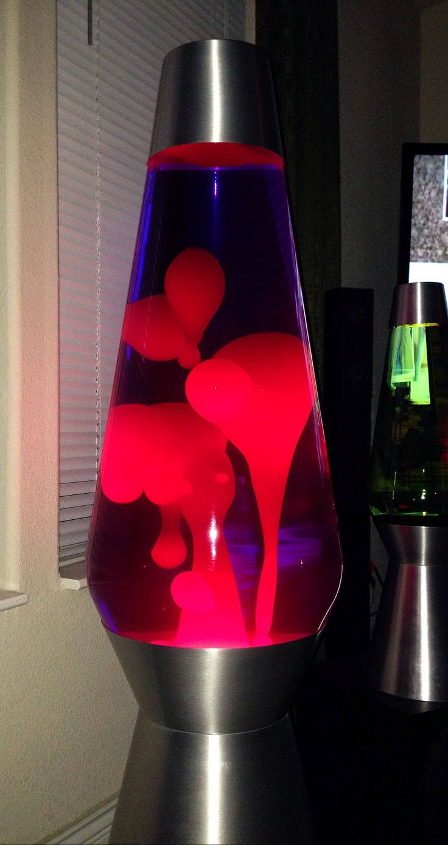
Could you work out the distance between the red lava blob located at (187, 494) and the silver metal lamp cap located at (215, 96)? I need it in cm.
31.8 centimeters.

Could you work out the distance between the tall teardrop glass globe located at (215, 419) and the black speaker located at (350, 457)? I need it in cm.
74.0 centimeters.

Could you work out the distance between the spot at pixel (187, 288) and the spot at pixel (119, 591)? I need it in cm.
24.4 centimeters.

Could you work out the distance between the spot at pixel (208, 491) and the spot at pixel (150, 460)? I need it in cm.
5.3 centimeters.

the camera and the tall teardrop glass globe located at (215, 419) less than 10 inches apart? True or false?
False.

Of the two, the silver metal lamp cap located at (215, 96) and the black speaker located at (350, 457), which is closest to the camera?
The silver metal lamp cap.

